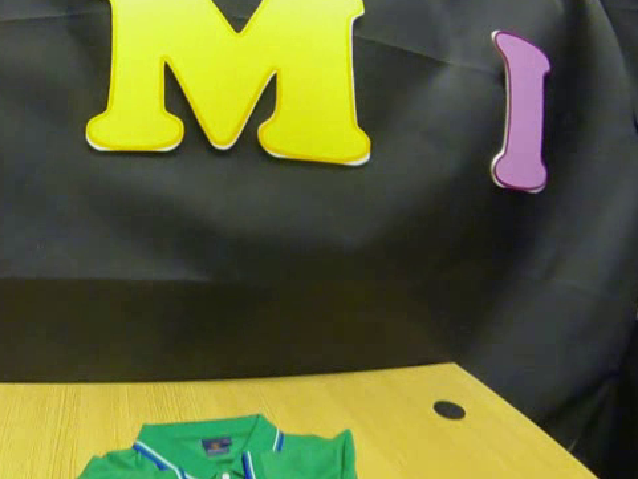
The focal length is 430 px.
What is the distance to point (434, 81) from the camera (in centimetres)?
56.4

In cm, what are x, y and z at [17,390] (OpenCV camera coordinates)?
(-35.5, 20.7, 38.6)

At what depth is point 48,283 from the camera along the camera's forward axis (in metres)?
0.383

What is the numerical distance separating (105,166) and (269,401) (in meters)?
0.372

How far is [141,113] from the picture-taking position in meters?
0.398

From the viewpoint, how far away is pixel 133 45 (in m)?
0.381

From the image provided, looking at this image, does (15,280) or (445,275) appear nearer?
(15,280)

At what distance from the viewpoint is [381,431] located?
47.7 cm

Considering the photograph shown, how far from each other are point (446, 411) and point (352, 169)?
382 millimetres

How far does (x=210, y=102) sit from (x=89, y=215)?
0.190 m

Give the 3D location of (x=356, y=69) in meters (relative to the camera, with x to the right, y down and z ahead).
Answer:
(0.068, -0.239, 0.504)

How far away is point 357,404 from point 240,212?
1.035 ft

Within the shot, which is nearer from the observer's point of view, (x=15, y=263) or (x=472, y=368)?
(x=15, y=263)

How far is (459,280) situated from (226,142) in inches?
16.70

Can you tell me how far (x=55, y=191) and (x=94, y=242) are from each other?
76mm

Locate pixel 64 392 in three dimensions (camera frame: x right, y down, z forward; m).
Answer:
(-0.299, 0.210, 0.412)

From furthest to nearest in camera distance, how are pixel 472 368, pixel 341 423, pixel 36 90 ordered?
pixel 472 368 → pixel 341 423 → pixel 36 90

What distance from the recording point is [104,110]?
0.381m

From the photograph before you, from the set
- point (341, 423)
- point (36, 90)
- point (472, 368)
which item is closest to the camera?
point (36, 90)

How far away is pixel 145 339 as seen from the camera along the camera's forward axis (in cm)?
45.1

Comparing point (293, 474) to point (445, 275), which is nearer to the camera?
point (293, 474)

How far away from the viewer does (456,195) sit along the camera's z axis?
0.618 meters

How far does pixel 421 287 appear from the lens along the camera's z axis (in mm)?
619
